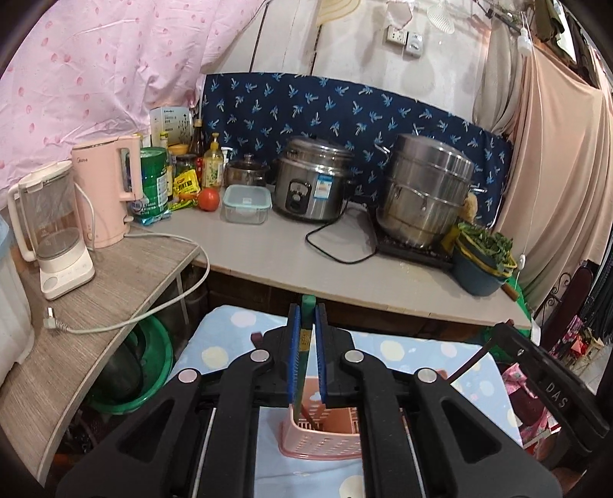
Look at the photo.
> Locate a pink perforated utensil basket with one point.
(317, 440)
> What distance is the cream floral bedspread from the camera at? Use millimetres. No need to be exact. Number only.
cream floral bedspread not visible
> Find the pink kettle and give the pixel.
(108, 191)
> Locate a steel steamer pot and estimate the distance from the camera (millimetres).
(429, 191), 578 mm
